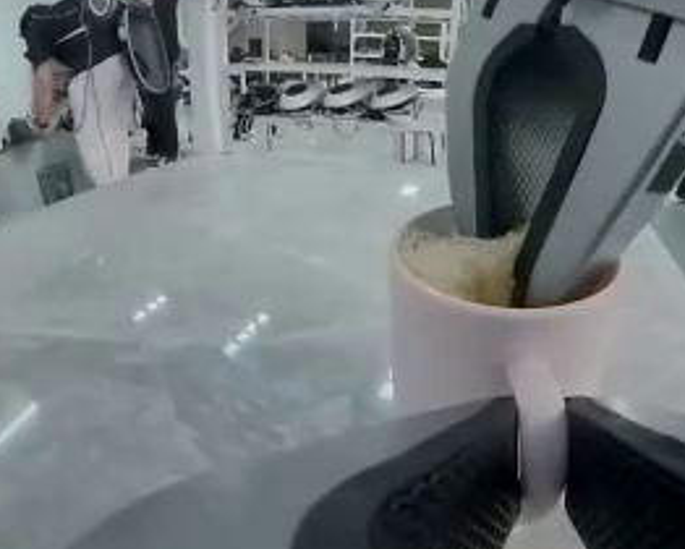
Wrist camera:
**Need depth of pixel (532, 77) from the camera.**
0.114 meters

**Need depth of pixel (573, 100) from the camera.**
0.112 meters

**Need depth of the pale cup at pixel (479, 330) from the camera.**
0.098 meters

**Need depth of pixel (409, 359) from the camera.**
0.121 meters

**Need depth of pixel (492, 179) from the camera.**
0.130 meters

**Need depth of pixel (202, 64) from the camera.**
2.983 meters

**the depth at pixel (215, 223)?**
0.397 meters

